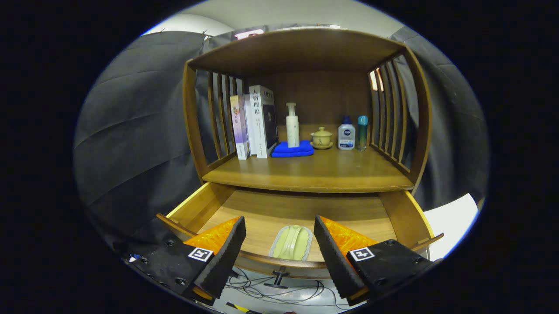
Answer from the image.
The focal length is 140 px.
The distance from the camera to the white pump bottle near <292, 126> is nineteen inches.
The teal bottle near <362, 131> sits seventeen inches from the camera.
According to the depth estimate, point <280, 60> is thirteen inches from the camera.
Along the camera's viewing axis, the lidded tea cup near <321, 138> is eighteen inches out.
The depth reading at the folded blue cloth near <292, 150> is eighteen inches.
